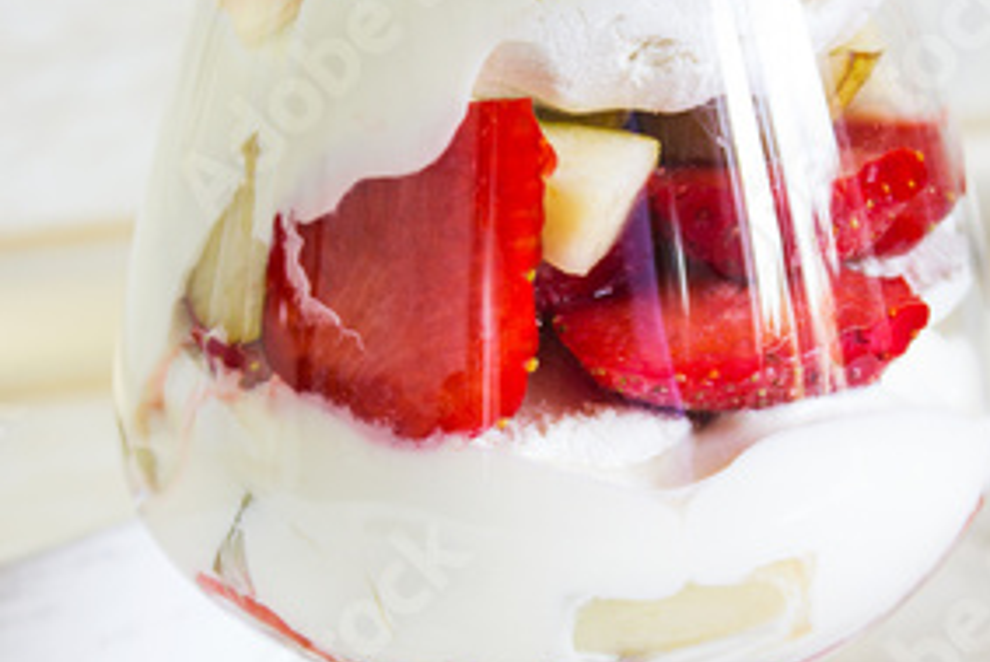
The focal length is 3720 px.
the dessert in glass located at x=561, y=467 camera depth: 35.4 cm
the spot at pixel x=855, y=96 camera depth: 37.1 cm
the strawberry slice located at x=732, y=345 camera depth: 35.8 cm
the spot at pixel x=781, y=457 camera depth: 36.1 cm
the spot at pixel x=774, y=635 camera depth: 37.4 cm
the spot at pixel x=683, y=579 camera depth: 36.1 cm
